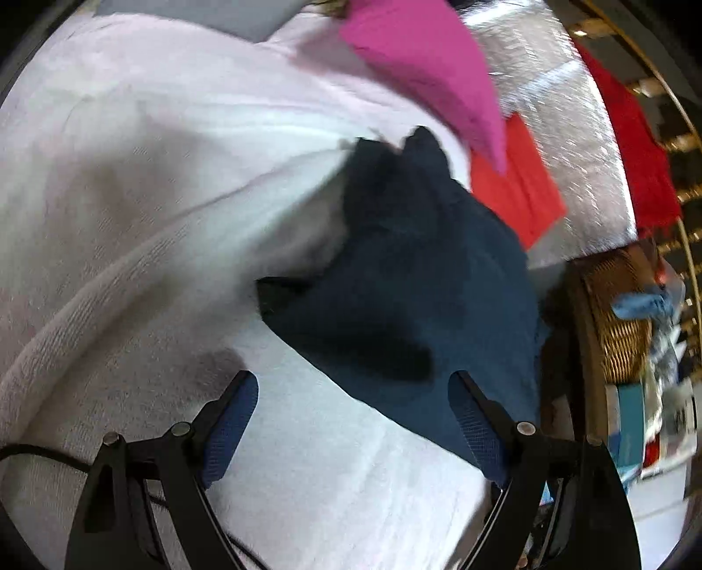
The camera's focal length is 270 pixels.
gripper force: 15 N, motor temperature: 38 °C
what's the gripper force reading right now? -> 15 N
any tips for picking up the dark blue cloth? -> pinch a raised fold and lift gently
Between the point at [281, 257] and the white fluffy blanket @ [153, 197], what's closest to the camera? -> The white fluffy blanket @ [153, 197].
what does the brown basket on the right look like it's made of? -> it looks like woven wicker or something similar.
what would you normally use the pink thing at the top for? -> resting your head or back on
